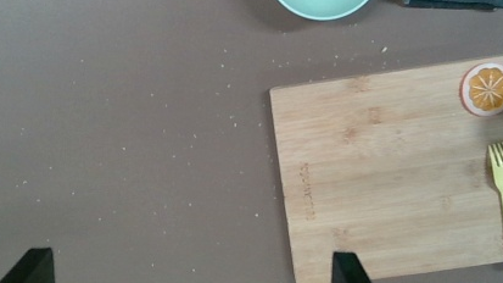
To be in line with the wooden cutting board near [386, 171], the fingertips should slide 191 mm to the right.
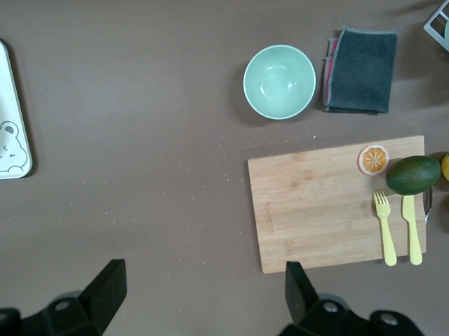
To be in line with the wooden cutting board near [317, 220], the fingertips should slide 192 mm to the right.
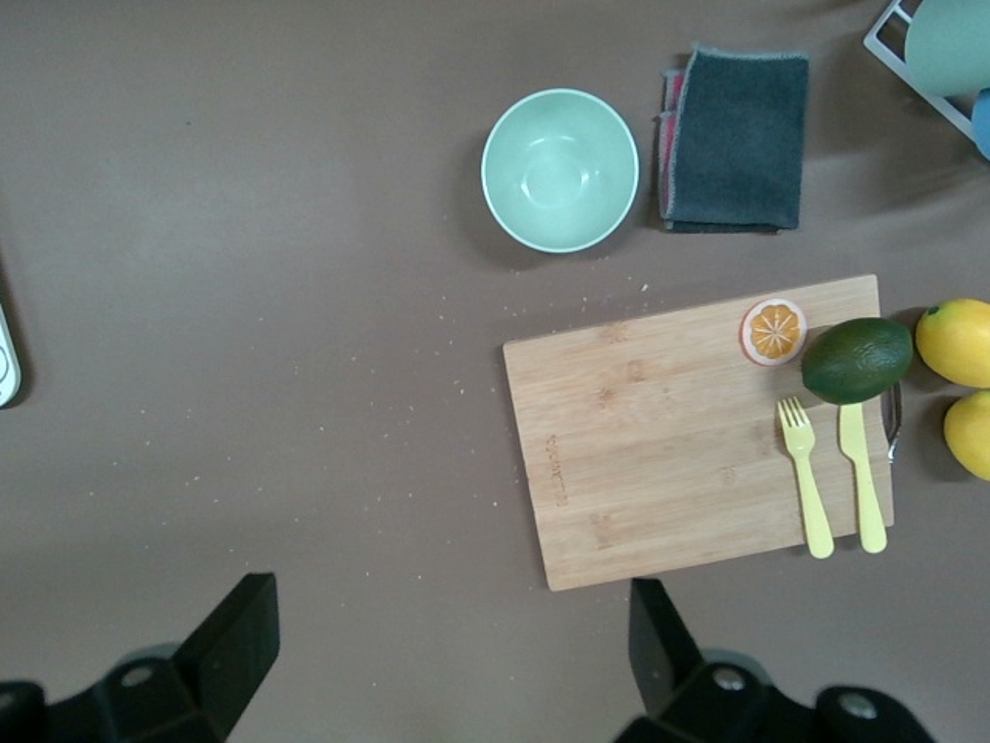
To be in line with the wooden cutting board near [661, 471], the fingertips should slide 161 mm to the right.
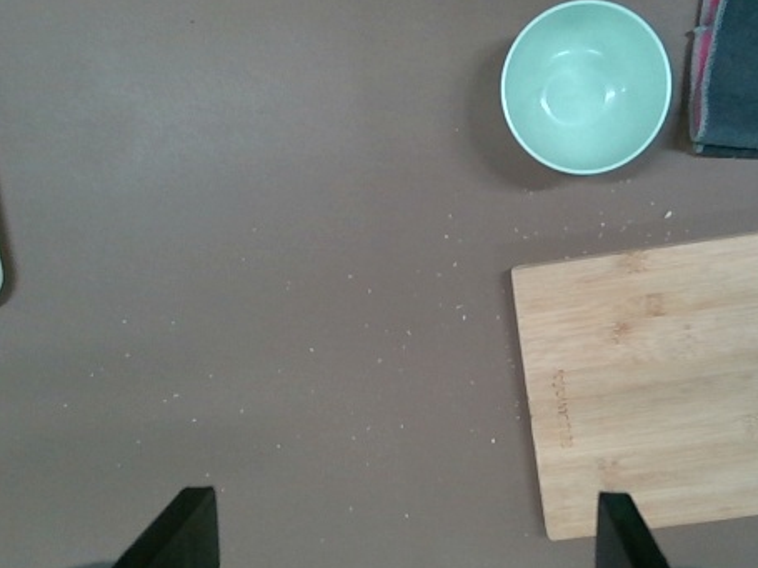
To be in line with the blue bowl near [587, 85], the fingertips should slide 114 mm to the right.
